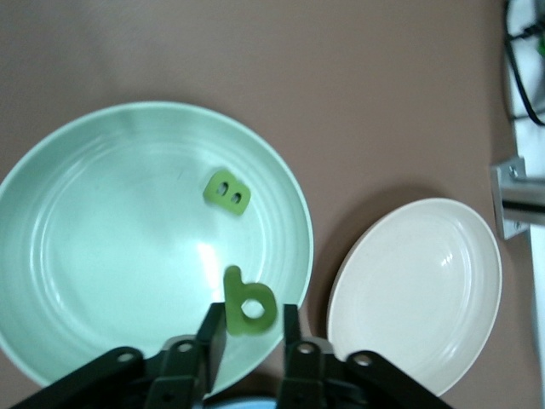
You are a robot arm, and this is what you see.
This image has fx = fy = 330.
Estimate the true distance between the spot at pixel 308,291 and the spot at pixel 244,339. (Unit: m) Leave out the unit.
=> 0.067
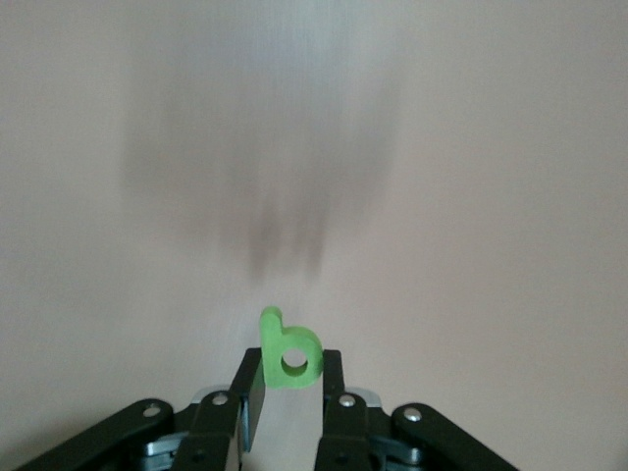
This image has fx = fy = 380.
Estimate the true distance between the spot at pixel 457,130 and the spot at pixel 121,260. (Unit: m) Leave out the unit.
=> 0.195
